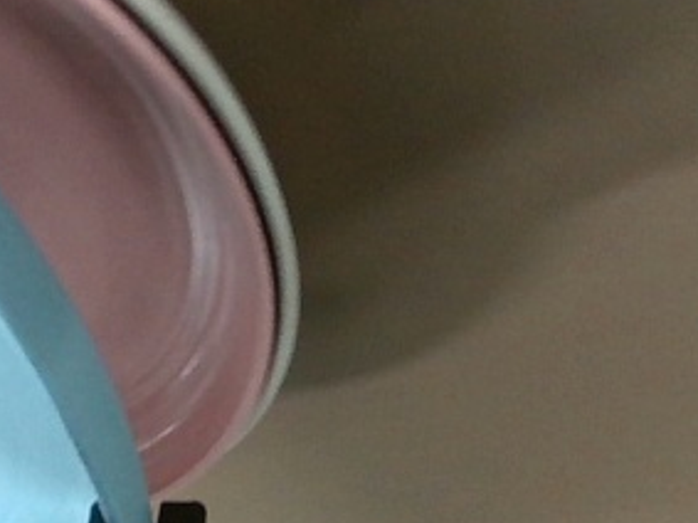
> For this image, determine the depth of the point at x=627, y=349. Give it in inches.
Somewhere near 9.0 inches.
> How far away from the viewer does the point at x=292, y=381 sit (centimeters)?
Roughly 26.1 centimeters.
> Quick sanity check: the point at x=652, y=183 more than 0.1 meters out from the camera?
yes
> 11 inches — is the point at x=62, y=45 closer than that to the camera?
yes
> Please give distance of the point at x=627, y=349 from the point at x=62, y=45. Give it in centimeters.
I'd say 14.3 centimeters.
